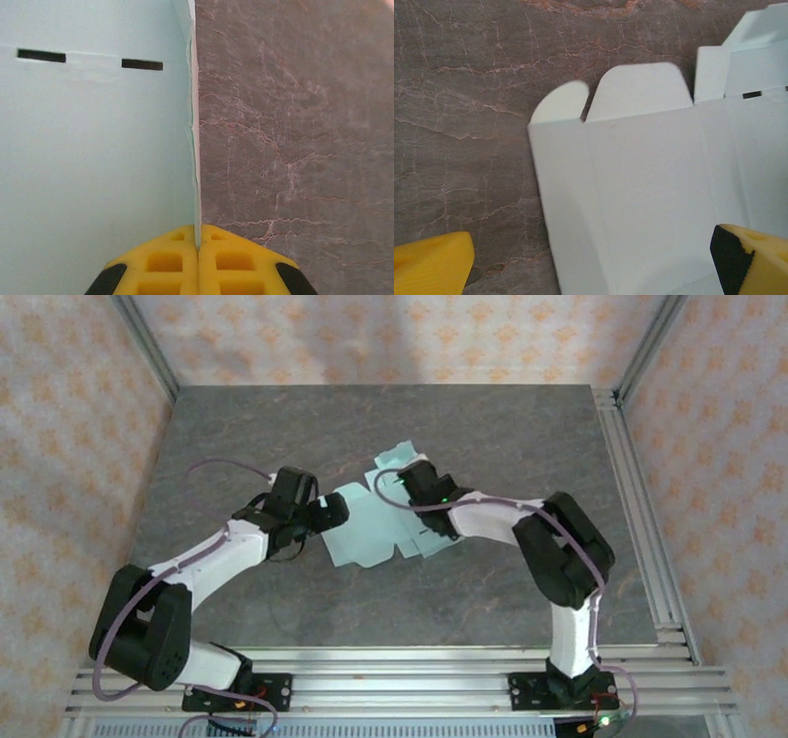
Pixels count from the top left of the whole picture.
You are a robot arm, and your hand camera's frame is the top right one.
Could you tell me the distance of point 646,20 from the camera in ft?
0.662

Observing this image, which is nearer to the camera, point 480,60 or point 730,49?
point 480,60

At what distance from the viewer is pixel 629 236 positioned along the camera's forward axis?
0.588ft

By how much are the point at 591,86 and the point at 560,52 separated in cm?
3.3

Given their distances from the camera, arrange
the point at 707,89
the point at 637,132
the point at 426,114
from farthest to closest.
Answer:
the point at 707,89, the point at 637,132, the point at 426,114

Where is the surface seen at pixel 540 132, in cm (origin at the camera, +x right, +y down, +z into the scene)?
(-3.2, -1.0, 16.4)

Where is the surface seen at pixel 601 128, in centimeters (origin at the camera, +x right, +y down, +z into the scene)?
(1.0, -1.4, 18.0)

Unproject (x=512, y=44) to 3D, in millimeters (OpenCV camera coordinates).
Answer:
(-51, -70, 163)

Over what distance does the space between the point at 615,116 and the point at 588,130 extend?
2.5 centimetres

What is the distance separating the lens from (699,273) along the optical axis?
0.647 feet

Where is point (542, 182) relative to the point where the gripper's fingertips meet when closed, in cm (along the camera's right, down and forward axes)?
(-3.1, -1.1, 6.8)

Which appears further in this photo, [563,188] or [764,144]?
[764,144]

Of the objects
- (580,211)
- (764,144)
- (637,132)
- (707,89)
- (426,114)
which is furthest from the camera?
(764,144)

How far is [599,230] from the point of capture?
172 mm

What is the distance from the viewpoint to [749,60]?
0.783 feet

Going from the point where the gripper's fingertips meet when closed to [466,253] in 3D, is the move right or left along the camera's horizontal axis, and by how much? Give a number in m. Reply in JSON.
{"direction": "left", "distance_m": 0.047}

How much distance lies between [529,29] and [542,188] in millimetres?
111

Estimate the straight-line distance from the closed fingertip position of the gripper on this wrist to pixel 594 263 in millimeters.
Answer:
88

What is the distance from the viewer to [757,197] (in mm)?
227

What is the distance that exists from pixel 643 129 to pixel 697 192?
0.072 meters

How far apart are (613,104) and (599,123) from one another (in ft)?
0.064

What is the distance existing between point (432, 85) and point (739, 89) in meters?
0.256

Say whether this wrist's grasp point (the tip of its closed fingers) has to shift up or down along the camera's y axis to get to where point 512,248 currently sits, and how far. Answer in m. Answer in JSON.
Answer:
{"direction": "down", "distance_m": 0.029}

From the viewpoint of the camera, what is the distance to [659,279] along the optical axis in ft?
0.607

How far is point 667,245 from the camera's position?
0.623 feet

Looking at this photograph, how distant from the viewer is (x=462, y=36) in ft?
0.503

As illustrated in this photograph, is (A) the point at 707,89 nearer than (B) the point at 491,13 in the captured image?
No
